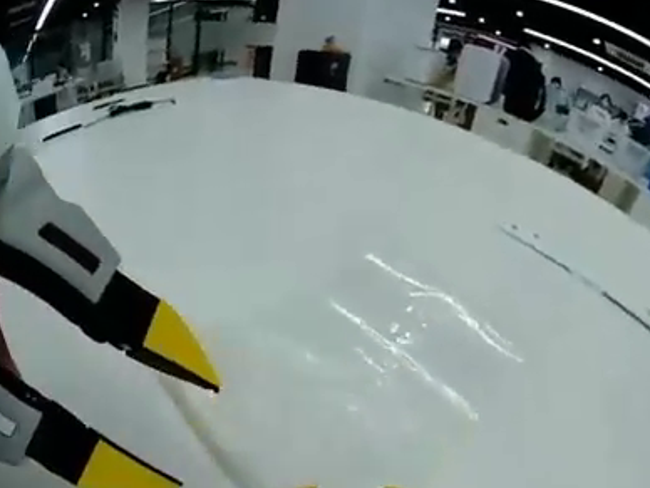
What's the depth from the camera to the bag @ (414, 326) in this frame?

Around 26.4 centimetres.

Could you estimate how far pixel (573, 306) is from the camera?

Around 31.6 centimetres.

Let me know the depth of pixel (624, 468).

Around 15.2 centimetres.

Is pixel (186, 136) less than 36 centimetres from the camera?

No.

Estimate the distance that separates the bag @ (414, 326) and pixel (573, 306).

Around 21.0 centimetres.

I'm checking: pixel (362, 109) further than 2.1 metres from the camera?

No.

